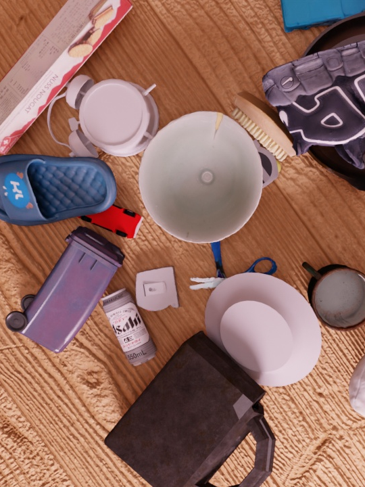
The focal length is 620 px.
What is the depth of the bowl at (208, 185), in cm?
85.5
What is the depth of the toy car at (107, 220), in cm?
88.7
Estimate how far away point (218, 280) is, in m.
0.874
